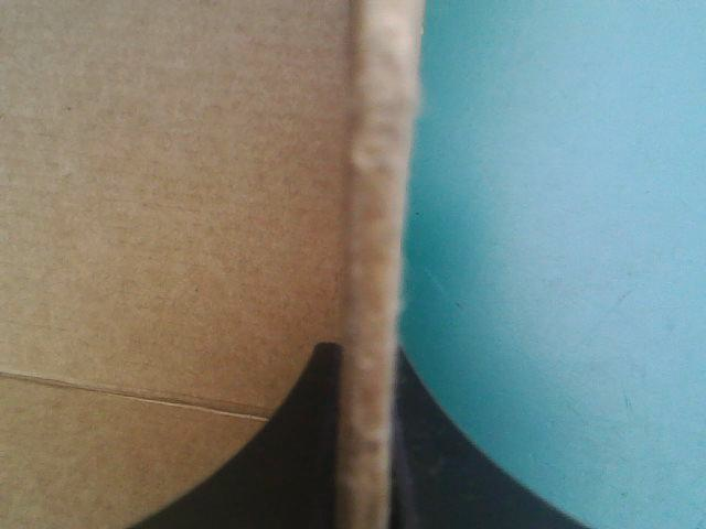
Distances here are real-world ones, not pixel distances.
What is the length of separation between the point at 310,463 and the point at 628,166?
243 mm

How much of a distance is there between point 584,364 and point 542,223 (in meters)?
0.068

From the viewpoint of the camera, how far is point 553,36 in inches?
11.27

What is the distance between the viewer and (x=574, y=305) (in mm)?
256

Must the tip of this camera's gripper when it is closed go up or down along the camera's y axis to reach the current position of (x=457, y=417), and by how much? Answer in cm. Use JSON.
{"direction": "down", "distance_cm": 5.2}

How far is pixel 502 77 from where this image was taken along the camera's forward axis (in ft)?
0.939

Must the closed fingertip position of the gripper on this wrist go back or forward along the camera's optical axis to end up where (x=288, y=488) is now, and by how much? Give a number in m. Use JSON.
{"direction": "back", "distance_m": 0.055}

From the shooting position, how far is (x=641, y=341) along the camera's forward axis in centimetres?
24.6

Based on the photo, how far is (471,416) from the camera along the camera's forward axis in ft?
0.839

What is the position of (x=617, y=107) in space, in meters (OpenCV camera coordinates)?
(0.131, -0.065, 0.271)

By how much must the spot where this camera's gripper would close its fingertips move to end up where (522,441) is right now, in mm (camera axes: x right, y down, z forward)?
(76, 60, 126)

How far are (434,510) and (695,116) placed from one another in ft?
0.873

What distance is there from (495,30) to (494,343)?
0.538 ft

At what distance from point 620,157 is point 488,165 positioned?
0.062 m

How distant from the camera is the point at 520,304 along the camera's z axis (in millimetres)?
263

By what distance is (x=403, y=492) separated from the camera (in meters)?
0.067

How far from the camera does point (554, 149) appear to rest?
0.274m

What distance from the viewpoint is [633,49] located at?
0.275 meters

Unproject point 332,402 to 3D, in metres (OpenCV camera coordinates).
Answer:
(-0.003, 0.028, 0.092)

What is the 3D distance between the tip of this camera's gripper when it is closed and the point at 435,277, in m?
0.158

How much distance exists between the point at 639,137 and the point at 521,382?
0.131 meters

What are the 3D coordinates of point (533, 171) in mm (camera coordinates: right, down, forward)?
(91, -34, 274)
